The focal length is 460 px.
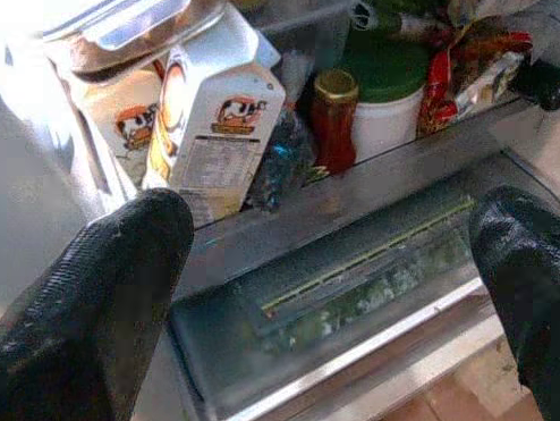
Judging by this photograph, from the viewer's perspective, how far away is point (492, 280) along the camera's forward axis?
0.089 meters

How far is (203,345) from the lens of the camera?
461mm

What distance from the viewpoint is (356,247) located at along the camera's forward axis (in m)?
0.510

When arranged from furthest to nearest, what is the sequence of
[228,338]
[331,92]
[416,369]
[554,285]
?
[416,369] > [228,338] > [331,92] > [554,285]

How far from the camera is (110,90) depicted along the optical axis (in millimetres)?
355

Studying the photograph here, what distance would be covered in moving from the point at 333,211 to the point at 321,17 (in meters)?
0.192

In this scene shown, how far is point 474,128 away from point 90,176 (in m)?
0.377

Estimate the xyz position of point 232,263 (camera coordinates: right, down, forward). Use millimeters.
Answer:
(-46, 51, 456)

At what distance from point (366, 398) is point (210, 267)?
1.187 feet

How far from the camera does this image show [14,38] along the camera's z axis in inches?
10.46

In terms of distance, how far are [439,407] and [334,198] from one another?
49.2 cm

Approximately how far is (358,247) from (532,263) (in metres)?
0.438

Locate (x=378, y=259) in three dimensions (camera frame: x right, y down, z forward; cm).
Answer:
(10.7, 5.3, 50.5)

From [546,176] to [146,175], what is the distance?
457 millimetres

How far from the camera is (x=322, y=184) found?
0.431 metres

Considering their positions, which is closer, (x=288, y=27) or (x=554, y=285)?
(x=554, y=285)

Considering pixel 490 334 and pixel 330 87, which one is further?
pixel 490 334

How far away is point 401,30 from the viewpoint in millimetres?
400

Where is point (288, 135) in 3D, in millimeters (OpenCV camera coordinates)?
(7, -63, 386)

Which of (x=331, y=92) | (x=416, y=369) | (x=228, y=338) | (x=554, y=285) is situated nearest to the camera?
(x=554, y=285)

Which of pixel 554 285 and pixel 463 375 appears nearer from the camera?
pixel 554 285

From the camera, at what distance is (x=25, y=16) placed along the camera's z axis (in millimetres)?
264

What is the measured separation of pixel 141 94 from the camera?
369 millimetres
